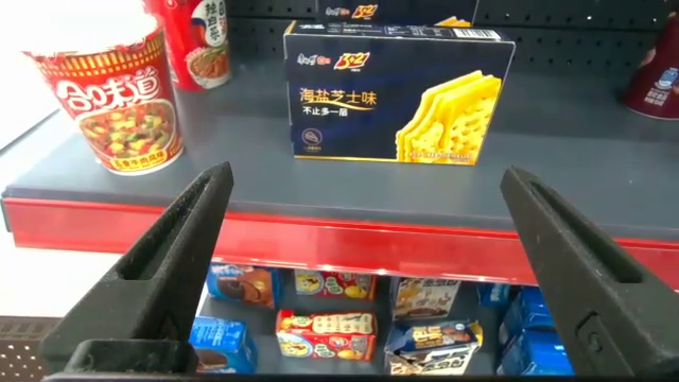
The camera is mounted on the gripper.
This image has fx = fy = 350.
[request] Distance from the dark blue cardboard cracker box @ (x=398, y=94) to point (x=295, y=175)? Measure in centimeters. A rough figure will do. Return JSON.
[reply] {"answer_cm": 10}
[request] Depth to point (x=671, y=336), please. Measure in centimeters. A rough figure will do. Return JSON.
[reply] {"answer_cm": 7}
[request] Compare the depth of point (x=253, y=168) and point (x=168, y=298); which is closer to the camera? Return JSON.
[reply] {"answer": "point (x=168, y=298)"}
